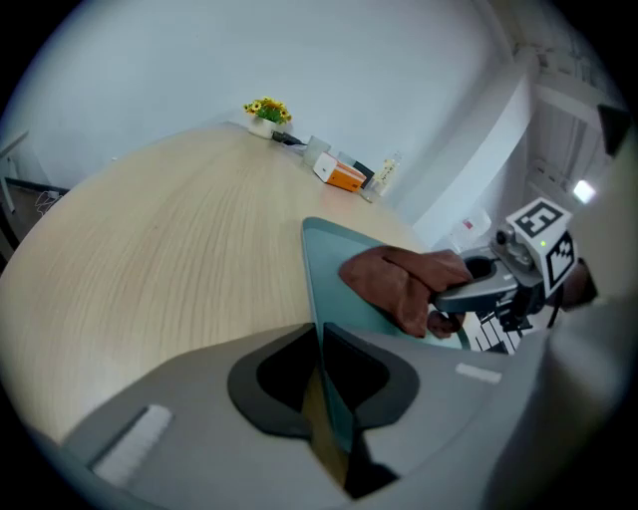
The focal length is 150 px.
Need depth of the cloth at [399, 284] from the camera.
The cloth at [399, 284] sits about 6.0 in away.

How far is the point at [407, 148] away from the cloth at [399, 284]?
The distance is about 43.9 in.

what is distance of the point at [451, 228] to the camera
It's roughly 51.3 in from the lens.

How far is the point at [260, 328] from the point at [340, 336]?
Roughly 2.2 in in a straight line.

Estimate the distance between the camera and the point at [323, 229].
Estimated at 8.7 in.

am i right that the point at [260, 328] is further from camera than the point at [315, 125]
No.

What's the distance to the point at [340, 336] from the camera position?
It's 3.4 in away.

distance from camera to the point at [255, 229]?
Somewhere near 6.3 in.

